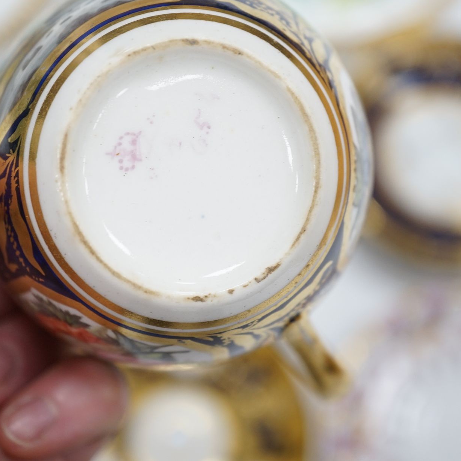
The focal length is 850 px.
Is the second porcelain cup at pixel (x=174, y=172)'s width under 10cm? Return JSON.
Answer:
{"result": true}
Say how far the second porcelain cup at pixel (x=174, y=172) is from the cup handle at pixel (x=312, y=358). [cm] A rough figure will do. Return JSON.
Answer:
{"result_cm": 7}
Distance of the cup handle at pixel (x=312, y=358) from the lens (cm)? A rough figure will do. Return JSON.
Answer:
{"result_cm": 21}
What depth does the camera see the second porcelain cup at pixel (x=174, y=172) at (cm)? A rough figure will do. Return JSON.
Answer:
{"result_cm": 17}
